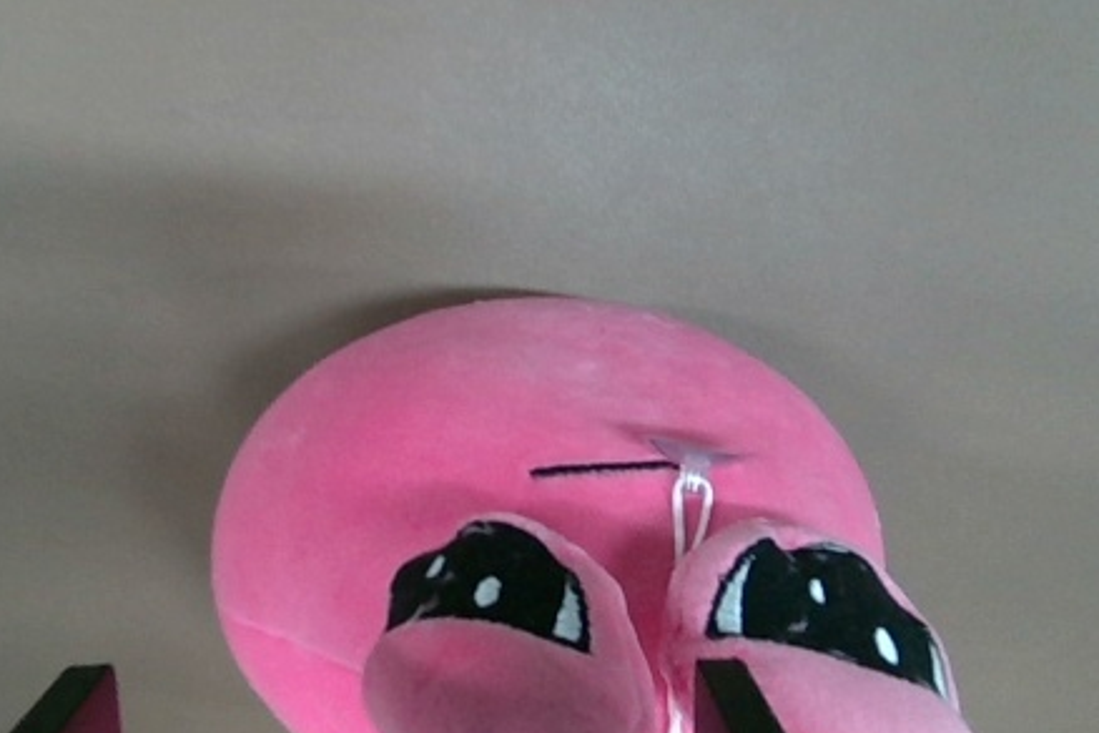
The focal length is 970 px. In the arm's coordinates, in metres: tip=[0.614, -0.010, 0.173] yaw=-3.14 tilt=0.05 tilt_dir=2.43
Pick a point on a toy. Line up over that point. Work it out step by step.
Toy: at (513, 508)
Spot straight below the gripper: (410, 630)
Offset right in the image ~ 0.023 m
Offset up in the image ~ 0.010 m
Image right, in the arm's axes = (cos(yaw), sin(yaw)) = (cos(-3.14), sin(-3.14)) = (-1.000, -0.002)
Image up, in the arm's axes = (-sin(yaw), cos(yaw)) = (0.002, -1.000)
Move = offset right * image right + offset up * image up = 0.023 * (-1.000, -0.002) + 0.010 * (0.002, -1.000) = (-0.023, -0.010) m
Goal = tip + move = (0.614, -0.010) + (-0.023, -0.010) = (0.591, -0.020) m
Distance to move = sqrt((-0.023)**2 + (-0.010)**2) = 0.025 m
Lined up before moving (within 0.02 m)? 0.025 >= 0.02, so no
